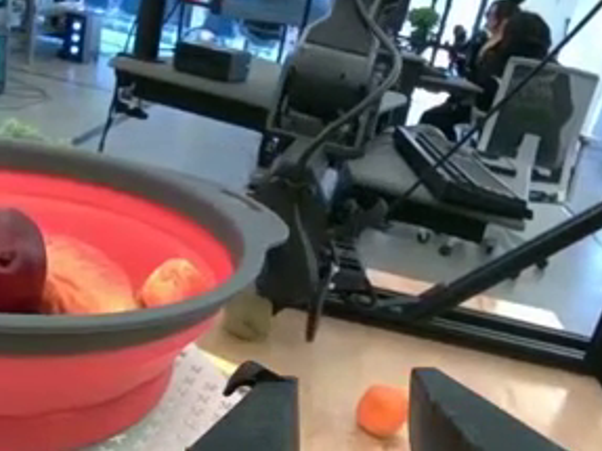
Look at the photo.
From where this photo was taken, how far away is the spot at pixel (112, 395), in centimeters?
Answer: Its depth is about 24.7cm.
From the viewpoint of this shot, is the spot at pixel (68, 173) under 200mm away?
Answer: No.
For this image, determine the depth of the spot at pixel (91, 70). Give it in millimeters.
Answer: Estimated at 5961mm.
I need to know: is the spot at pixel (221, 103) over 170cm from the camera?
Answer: No.
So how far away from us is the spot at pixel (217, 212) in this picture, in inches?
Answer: Roughly 13.0in from the viewpoint.
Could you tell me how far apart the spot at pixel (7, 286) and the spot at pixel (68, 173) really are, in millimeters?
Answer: About 131mm.
